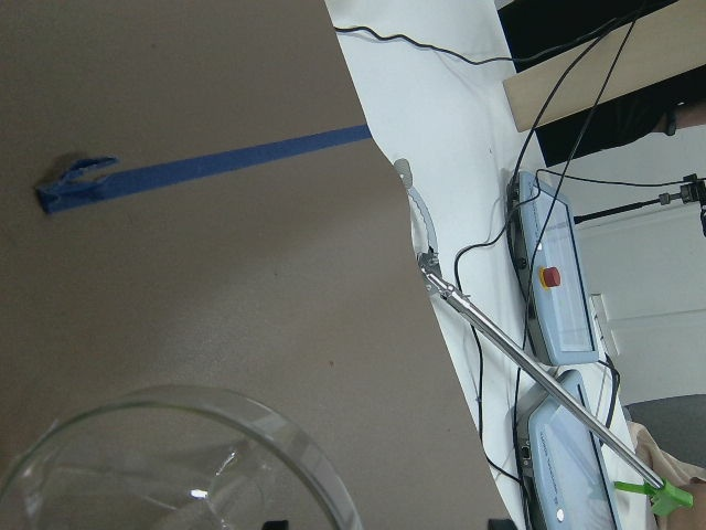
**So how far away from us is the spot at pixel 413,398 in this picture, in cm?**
33.3 centimetres

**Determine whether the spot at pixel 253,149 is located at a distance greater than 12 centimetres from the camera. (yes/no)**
Yes

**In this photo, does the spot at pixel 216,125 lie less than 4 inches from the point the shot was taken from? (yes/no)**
No

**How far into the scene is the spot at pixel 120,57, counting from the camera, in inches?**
8.8 inches

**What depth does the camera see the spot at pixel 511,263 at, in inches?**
29.5 inches

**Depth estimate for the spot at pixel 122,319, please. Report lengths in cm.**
20.2 centimetres

